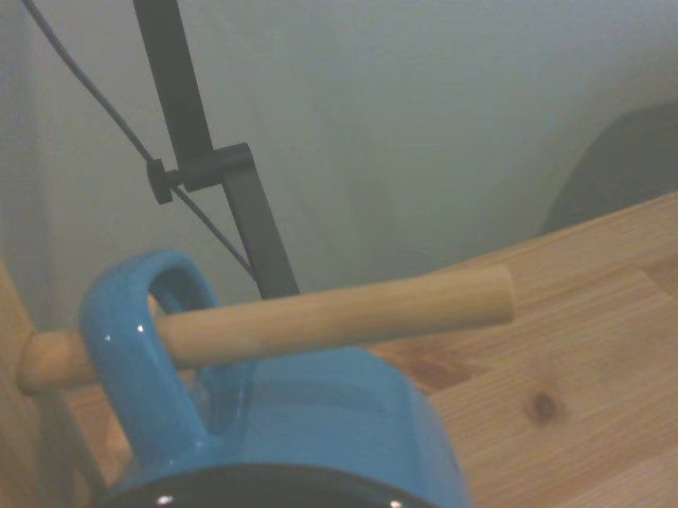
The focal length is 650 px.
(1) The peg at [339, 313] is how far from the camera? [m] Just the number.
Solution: 0.10
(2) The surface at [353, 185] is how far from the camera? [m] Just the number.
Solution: 0.72
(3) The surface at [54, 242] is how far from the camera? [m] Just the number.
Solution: 0.61
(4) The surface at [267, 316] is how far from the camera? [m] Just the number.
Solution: 0.10
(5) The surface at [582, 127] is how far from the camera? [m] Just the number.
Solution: 0.81
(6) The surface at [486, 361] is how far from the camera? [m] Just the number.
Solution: 0.37
